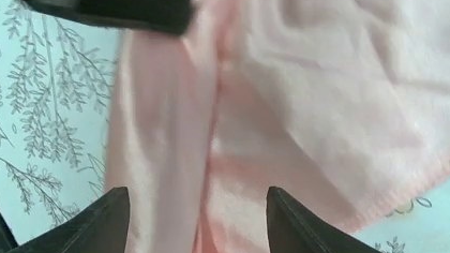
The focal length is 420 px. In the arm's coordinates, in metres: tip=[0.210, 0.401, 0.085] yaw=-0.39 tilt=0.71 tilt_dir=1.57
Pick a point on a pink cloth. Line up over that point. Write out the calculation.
Pink cloth: at (361, 51)
Where the gripper would land: (241, 152)
Error right in the image: about 0.053 m
Error up in the image: about 0.050 m
Image right, in the arm's axes = (cos(yaw), sin(yaw)) = (cos(-0.39), sin(-0.39)) = (0.925, -0.380)
Image up, in the arm's axes = (-sin(yaw), cos(yaw)) = (0.380, 0.925)
Move = error right * image right + error up * image up = 0.053 * (0.925, -0.380) + 0.050 * (0.380, 0.925) = (0.068, 0.026) m
New position = tip + move = (0.210, 0.401) + (0.068, 0.026) = (0.278, 0.427) m
Length of the move = sqrt(0.068^2 + 0.026^2) = 0.073 m
Lined up before moving (within 0.02 m)? 0.073 >= 0.02, so no
